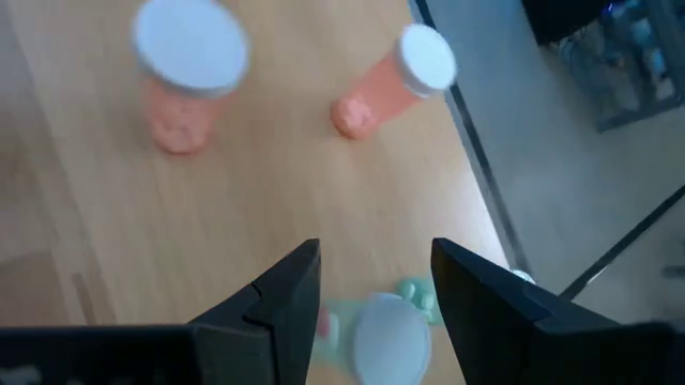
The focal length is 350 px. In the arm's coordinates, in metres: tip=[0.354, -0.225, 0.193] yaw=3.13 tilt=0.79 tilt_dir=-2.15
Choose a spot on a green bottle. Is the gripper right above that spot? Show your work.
Green bottle: pixel (381, 334)
Spot straight below the gripper: (312, 264)
Gap right in the picture ≈ -0.005 m, after correcting for the viewing angle (in raw pixels, the point is right of the landing spot)
Gap up in the picture ≈ -0.023 m
Picture right, in the arm's axes = (cos(yaw), sin(yaw)) = (cos(3.13), sin(3.13)) = (-1.000, 0.012)
Picture up, in the arm's axes = (-sin(yaw), cos(yaw)) = (-0.012, -1.000)
Move = gap right × picture right + gap up × picture up = -0.005 × (-1.000, 0.012) + (-0.023) × (-0.012, -1.000) = (0.005, 0.023) m
Target = tip + move = (0.354, -0.225) + (0.005, 0.023) = (0.359, -0.202) m
Distance to move = √(0.005² + 0.023²) = 0.024 m
Lined up (within 0.02 m)? 0.024 ≥ 0.02, so no
